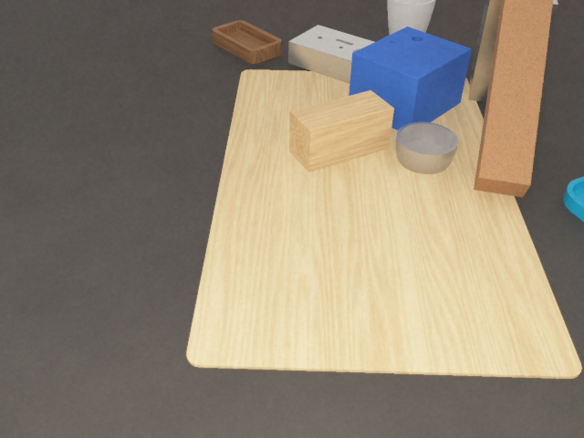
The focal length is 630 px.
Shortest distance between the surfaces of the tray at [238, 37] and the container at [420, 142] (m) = 0.224
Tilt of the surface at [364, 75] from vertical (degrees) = 0
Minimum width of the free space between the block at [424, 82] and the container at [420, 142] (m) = 0.013
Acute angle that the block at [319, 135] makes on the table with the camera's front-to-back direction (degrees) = 61
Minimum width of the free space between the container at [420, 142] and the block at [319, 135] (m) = 0.007
